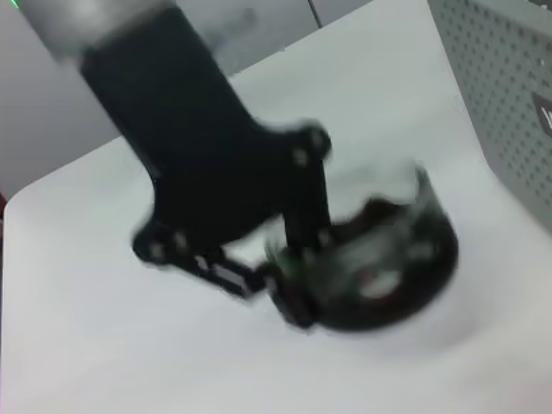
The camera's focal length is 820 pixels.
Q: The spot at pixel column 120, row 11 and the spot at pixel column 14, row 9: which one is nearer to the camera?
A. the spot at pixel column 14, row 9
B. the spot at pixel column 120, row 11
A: B
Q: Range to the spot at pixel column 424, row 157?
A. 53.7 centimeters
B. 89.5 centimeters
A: A
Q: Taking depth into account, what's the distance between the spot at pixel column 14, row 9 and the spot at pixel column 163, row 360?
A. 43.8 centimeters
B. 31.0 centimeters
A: A
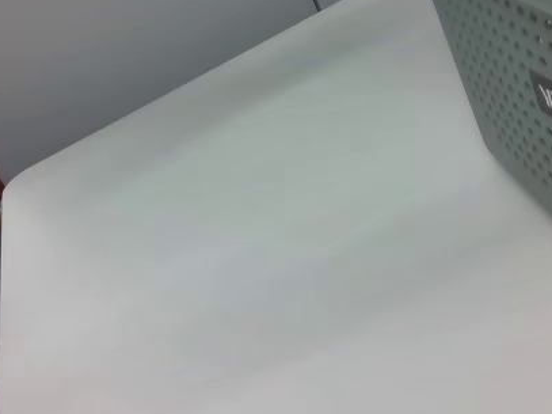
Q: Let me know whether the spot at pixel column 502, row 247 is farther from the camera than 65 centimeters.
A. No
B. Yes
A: A
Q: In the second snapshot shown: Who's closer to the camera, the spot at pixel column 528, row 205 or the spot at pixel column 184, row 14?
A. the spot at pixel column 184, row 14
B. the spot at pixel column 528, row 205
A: B
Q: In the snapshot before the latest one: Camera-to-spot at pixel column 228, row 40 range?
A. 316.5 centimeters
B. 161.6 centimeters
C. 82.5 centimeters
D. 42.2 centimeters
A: C
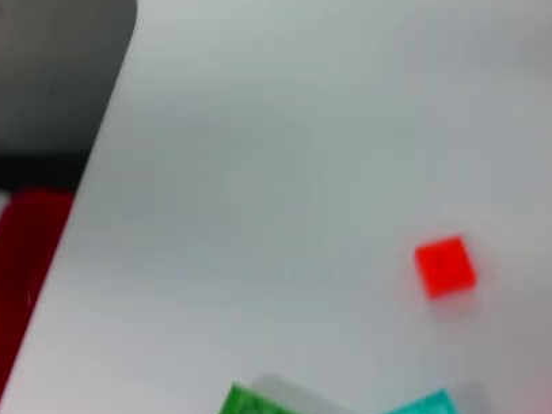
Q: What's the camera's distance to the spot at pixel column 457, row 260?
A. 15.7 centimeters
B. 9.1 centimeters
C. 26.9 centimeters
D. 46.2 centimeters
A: C
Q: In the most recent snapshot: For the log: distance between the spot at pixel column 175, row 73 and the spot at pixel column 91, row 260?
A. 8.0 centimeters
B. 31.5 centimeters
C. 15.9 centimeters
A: A
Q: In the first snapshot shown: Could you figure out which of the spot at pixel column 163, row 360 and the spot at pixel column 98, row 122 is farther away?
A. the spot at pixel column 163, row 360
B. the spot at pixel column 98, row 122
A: B
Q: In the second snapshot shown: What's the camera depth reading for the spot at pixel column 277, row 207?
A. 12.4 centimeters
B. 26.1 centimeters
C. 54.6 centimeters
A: C
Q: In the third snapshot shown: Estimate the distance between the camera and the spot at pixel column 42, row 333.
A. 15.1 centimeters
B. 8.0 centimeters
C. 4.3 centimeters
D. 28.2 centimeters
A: D
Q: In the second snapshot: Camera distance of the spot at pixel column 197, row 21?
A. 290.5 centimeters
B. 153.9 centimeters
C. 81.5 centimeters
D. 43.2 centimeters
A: C
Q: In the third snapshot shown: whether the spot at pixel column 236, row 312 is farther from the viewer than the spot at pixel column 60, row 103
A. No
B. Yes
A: A
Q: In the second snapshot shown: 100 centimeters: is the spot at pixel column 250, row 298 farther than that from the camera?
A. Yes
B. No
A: B
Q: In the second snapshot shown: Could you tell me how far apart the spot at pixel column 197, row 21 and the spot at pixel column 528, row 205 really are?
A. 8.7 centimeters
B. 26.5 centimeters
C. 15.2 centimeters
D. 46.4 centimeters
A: D
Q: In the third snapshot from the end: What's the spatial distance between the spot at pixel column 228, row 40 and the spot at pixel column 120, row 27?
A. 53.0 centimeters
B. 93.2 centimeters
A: A
